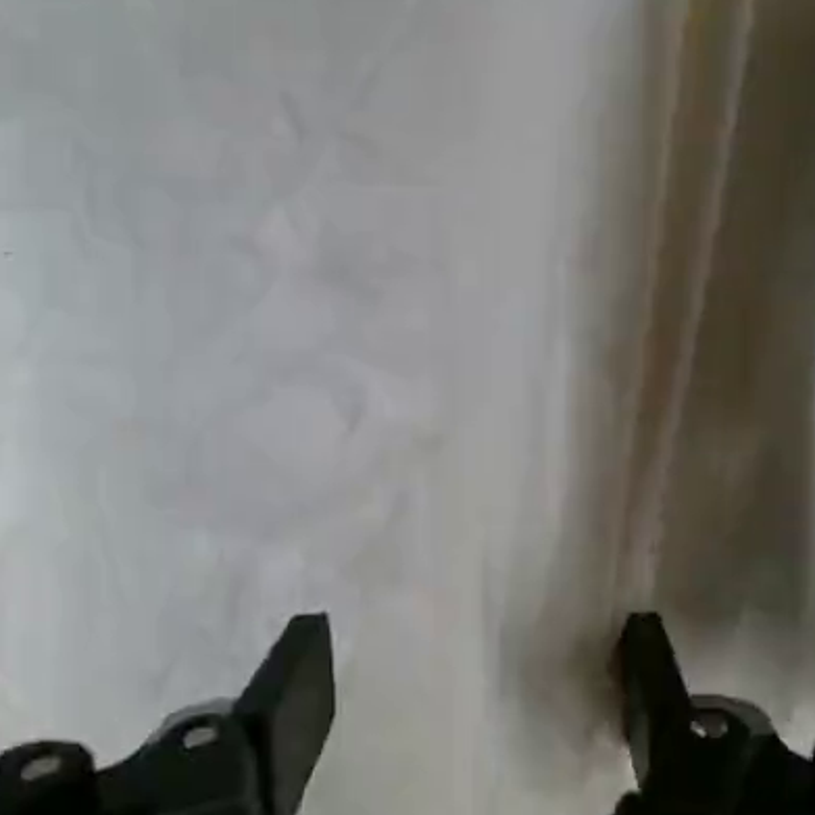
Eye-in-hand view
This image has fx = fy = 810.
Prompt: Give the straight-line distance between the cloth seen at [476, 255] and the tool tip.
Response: 76 millimeters

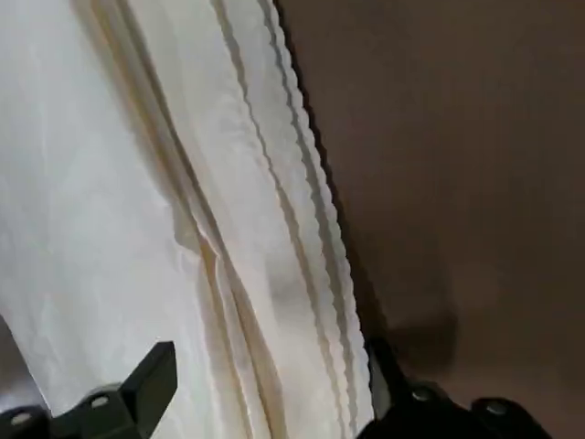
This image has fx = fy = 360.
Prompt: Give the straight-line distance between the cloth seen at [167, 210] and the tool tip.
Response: 82 millimeters

